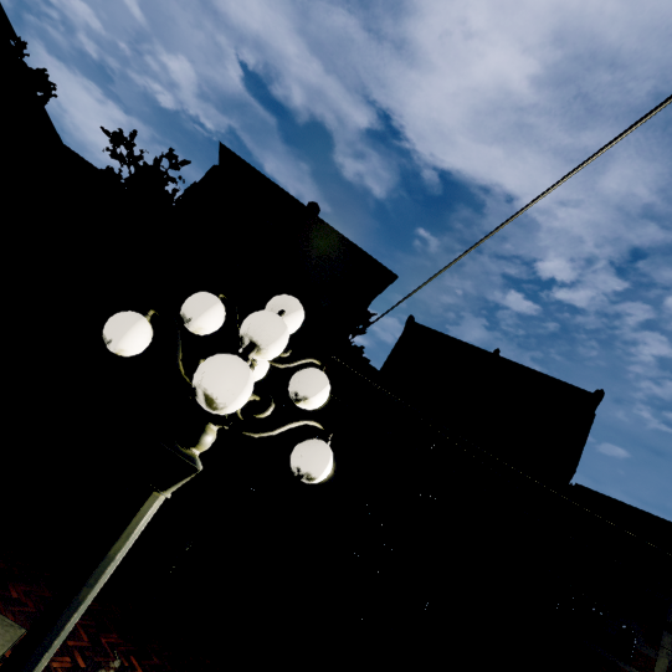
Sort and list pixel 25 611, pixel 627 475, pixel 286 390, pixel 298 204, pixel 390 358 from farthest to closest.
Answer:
pixel 627 475 → pixel 390 358 → pixel 298 204 → pixel 286 390 → pixel 25 611

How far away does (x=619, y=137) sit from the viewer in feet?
6.49

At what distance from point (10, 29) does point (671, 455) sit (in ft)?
345

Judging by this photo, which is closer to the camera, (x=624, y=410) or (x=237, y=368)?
(x=237, y=368)

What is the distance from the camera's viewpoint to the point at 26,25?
76672 millimetres

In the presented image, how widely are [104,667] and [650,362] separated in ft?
326

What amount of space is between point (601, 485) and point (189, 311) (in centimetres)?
9597

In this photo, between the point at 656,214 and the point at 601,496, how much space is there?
8921cm

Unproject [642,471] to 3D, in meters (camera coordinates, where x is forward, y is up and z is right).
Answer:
(76.55, -25.63, 57.59)

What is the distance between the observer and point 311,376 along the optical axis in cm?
230

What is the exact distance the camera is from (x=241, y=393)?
1.58 meters

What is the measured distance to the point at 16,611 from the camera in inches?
185

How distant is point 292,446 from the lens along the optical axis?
1829 cm

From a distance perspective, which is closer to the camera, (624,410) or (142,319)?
(142,319)

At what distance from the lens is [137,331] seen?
6.89 feet

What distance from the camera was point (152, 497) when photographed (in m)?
1.96

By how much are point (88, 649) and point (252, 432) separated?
16.7ft

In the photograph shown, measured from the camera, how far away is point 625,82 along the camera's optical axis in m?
81.7

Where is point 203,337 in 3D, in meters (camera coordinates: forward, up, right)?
(18.60, -0.08, -6.35)

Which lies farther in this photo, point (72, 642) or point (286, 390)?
point (286, 390)

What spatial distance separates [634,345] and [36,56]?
437 ft

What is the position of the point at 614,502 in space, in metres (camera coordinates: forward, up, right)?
(17.21, -7.10, 11.77)

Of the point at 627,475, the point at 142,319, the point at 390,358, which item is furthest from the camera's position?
the point at 627,475
